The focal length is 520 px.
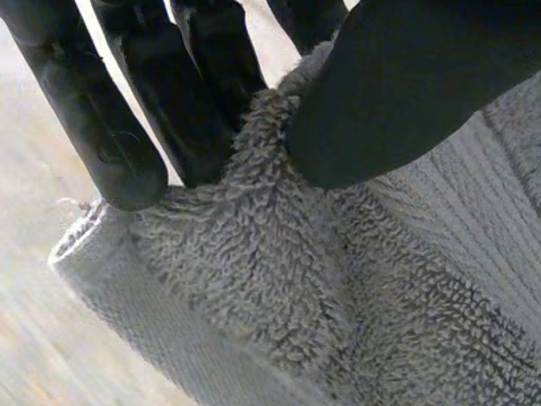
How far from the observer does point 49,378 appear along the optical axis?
1.865ft

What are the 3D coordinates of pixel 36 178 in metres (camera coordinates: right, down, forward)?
(-0.281, -0.029, 0.620)

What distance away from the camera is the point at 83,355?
1.873 ft

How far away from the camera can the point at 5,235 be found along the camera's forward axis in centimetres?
60.8

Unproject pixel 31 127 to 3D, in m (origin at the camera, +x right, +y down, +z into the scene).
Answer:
(-0.294, -0.093, 0.633)

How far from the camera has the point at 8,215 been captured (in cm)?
61.3

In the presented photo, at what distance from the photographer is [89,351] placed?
57.2 cm

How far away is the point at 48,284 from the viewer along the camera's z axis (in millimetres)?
594

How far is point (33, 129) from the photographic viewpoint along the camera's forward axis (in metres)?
0.63

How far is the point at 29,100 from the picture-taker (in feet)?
2.10

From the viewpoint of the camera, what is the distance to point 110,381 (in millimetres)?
561
